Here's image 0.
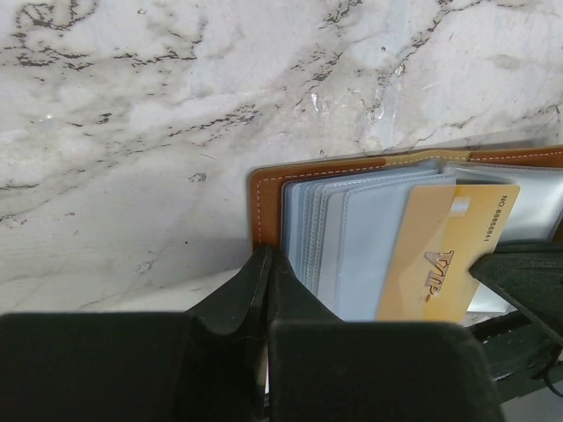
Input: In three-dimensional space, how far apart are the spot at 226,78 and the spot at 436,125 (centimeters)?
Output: 9.4 centimetres
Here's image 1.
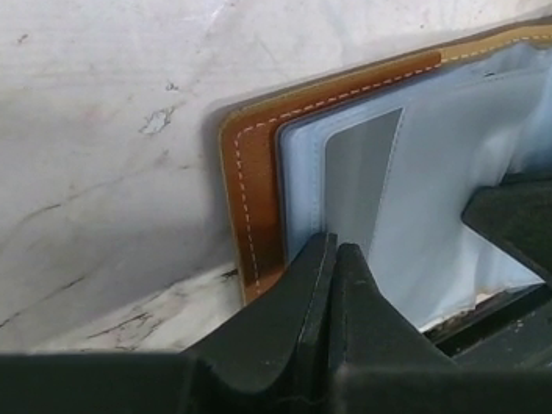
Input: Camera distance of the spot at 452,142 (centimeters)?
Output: 15.6 centimetres
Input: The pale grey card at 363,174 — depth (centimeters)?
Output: 14.7 centimetres
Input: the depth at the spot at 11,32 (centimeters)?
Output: 10.1 centimetres
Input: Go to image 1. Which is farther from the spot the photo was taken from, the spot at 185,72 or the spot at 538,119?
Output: the spot at 538,119
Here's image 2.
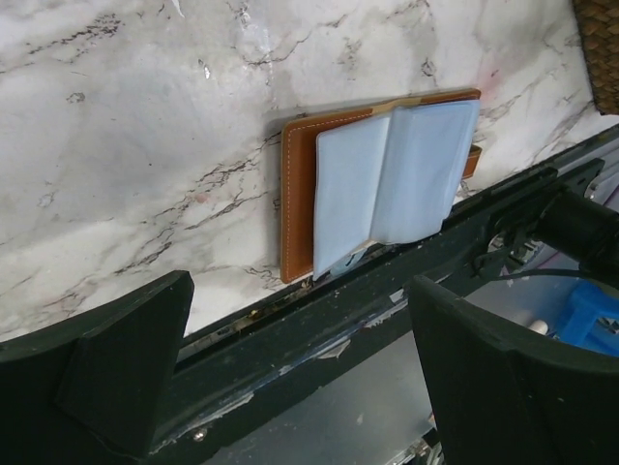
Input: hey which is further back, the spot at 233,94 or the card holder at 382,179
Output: the card holder at 382,179
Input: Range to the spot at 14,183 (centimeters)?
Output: 14.3 centimetres
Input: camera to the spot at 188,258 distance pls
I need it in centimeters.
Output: 20.6 centimetres
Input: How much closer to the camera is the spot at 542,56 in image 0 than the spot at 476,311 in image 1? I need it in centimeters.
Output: 10.7 centimetres
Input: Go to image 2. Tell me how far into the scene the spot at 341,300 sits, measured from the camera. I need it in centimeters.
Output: 31.4 centimetres
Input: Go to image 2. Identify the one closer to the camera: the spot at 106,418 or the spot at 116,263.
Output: the spot at 106,418
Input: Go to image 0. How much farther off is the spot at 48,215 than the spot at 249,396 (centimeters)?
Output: 4.6 centimetres
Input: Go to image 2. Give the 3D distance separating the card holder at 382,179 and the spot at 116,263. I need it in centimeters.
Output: 16.1 centimetres
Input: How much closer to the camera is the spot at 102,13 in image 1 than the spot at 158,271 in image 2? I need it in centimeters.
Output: 9.4 centimetres
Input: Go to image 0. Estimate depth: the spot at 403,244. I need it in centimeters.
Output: 15.7 centimetres
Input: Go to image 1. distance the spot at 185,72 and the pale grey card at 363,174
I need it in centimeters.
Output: 5.1 centimetres
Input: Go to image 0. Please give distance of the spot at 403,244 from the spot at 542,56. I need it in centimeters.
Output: 10.3 centimetres
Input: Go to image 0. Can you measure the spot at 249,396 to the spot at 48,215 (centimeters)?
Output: 9.4 centimetres
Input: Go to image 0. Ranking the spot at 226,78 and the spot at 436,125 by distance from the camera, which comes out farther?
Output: the spot at 436,125
